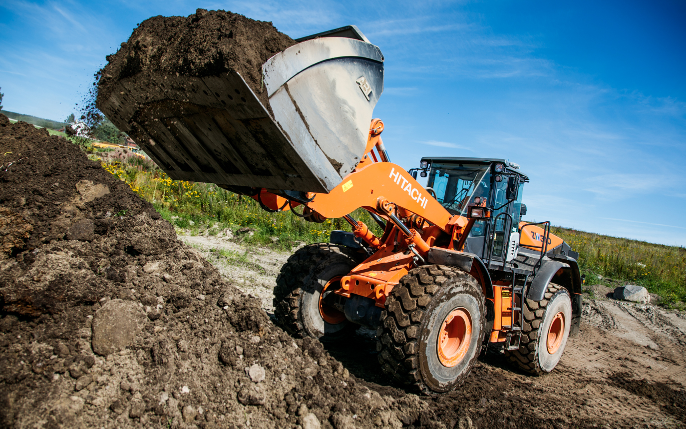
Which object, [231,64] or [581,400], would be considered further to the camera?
[581,400]

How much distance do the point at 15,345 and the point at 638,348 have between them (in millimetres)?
9408

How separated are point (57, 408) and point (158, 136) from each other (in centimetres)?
221

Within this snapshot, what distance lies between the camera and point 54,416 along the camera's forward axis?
92.8 inches

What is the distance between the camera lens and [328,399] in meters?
3.10

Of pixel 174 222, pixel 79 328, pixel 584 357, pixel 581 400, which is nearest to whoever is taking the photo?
pixel 79 328

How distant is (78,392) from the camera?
2545 millimetres

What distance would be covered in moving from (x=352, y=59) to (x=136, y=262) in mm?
2665

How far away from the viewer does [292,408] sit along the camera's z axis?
9.52ft

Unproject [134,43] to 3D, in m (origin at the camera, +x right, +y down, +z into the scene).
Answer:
(-1.65, -1.36, 3.03)

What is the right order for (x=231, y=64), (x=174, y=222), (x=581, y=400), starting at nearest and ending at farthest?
(x=231, y=64), (x=581, y=400), (x=174, y=222)

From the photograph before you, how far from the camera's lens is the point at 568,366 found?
5773 mm

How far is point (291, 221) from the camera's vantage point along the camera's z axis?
12531 mm

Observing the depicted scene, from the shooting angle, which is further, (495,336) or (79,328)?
(495,336)

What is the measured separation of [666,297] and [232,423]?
1263cm

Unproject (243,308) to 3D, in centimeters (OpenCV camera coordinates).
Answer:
(-91, 87, 352)

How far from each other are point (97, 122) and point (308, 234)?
27.1 ft

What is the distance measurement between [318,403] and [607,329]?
8.24 m

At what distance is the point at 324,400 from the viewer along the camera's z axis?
10.0 feet

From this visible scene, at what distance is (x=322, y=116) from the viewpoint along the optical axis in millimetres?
2898

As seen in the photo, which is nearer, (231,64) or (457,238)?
(231,64)

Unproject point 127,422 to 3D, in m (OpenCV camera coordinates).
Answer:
(-1.40, 1.35, 2.48)

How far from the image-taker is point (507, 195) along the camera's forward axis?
473 centimetres
